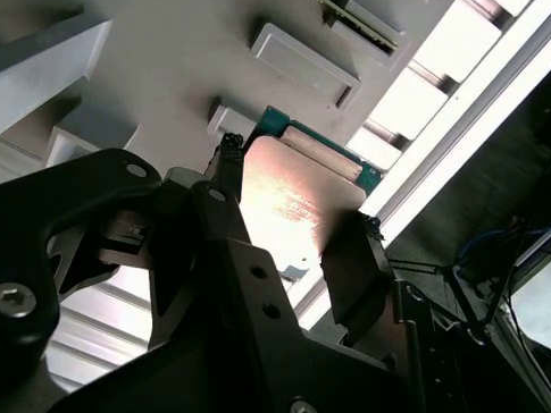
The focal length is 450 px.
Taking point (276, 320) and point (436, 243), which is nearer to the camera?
point (276, 320)

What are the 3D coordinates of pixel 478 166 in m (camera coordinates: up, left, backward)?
(0.105, -0.532, -1.201)

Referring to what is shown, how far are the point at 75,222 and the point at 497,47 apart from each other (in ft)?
0.79

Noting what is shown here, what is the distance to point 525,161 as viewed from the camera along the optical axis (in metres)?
1.19

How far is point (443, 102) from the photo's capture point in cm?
25.9

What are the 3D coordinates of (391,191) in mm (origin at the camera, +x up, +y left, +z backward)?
(9, -73, -287)

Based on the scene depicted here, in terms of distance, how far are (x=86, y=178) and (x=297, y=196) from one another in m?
0.07

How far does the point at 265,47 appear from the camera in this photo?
22.5 centimetres

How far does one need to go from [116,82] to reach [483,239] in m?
1.26

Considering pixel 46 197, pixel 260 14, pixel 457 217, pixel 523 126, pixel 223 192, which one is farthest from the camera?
pixel 457 217

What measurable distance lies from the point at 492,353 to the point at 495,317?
1.10 metres

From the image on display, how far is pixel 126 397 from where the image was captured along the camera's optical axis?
0.06m

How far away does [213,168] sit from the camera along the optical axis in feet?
0.42

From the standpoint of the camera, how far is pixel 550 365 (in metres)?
1.52

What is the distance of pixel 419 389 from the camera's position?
0.261 ft

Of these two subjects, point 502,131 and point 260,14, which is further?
point 502,131

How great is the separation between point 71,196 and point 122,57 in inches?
6.82

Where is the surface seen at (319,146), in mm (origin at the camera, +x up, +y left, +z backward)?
(18, -13, -140)

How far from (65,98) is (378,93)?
0.565 feet

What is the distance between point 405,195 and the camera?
0.29 meters

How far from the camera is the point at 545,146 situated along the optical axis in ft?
3.81

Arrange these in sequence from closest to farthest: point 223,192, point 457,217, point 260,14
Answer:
point 223,192, point 260,14, point 457,217

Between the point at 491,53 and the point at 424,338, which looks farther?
the point at 491,53
